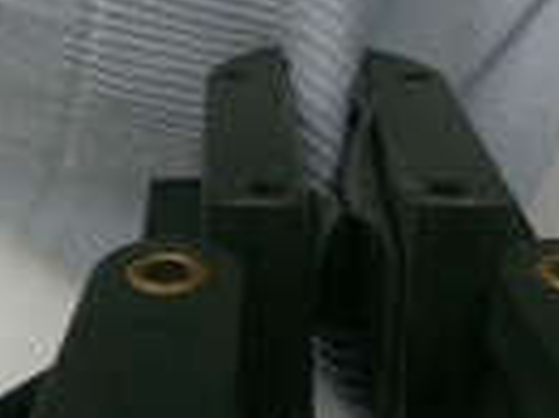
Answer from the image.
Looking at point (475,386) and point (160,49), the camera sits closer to point (475,386).
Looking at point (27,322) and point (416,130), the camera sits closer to point (416,130).
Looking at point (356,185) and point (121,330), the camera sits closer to point (121,330).
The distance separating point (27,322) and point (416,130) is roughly 59 mm.
